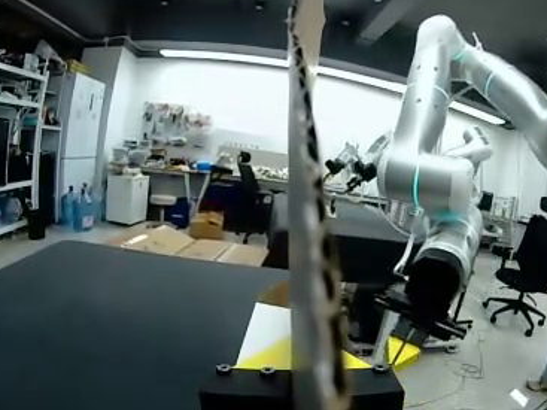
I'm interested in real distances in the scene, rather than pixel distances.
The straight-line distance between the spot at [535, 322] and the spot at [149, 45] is 6.28 m.
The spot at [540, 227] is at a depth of 2.14 m.
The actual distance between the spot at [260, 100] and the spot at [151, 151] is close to 1.88 m.
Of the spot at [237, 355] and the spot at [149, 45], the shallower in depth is the spot at [237, 355].
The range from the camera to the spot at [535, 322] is 2.04 m.
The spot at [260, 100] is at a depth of 4.86 m.
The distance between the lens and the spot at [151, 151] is 4.58 m.
